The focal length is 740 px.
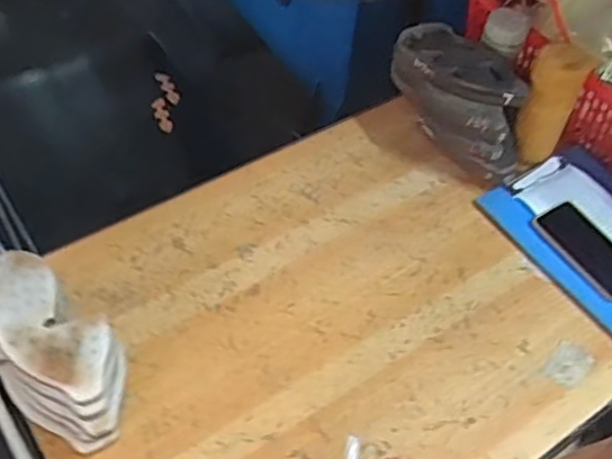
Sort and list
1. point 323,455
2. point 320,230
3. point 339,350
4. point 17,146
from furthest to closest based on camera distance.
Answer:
1. point 17,146
2. point 320,230
3. point 339,350
4. point 323,455

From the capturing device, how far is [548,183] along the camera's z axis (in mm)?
1153

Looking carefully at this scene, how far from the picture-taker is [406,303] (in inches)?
40.62

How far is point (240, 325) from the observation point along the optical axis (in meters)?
0.990

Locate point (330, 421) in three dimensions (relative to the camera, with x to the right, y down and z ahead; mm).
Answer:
(30, 237, 913)

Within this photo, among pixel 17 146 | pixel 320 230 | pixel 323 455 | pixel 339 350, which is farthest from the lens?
pixel 17 146

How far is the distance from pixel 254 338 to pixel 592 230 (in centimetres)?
52.4

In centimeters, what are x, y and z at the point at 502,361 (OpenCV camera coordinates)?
(25.8, 17.4, 97.6)

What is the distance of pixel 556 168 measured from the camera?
116.4cm

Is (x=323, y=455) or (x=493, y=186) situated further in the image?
(x=493, y=186)

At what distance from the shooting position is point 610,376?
3.167 feet

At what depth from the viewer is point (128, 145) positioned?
2.261m

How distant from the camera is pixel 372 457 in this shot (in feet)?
2.884

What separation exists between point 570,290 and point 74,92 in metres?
1.597

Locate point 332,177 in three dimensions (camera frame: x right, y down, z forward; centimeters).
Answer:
(4.2, -8.3, 117.3)

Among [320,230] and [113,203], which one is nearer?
[320,230]

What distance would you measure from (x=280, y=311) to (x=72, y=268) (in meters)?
0.299

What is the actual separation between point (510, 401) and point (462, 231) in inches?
11.17

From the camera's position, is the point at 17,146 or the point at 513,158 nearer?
the point at 513,158

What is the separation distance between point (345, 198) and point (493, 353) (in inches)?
12.81

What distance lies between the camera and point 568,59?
1073 mm

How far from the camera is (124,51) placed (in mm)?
2158

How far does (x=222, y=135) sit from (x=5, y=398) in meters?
1.540
